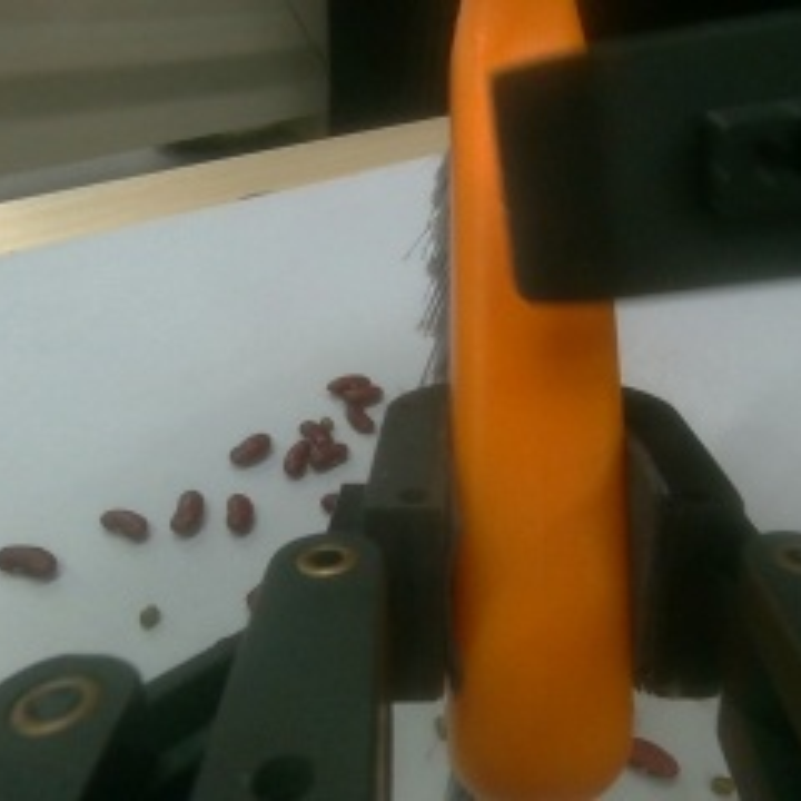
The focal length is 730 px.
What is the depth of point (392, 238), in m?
0.388
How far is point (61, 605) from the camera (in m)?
0.200
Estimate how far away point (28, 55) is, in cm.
119.9
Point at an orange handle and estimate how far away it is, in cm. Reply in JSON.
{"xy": [539, 695], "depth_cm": 8.1}
